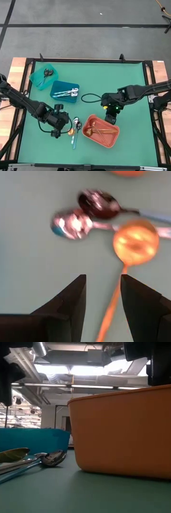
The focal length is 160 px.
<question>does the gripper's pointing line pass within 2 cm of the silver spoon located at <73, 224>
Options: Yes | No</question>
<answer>No</answer>
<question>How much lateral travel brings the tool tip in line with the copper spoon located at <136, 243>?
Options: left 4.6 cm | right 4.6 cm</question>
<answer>right 4.6 cm</answer>
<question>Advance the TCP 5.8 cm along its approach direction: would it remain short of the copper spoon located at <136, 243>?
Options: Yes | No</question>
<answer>Yes</answer>
